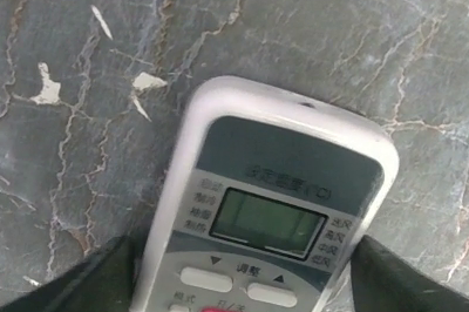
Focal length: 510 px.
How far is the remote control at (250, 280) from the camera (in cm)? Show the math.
True size ≈ 5.1 cm
Endpoints: (145, 249), (323, 302)
Apparent size = √((323 − 145)² + (302 − 249)²) = 186 px
Distance from the camera = focal length × true size / apparent size = 510 × 5.1 / 186 = 14.0 cm
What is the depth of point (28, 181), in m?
0.138
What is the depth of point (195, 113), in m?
0.115
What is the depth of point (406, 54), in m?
0.126
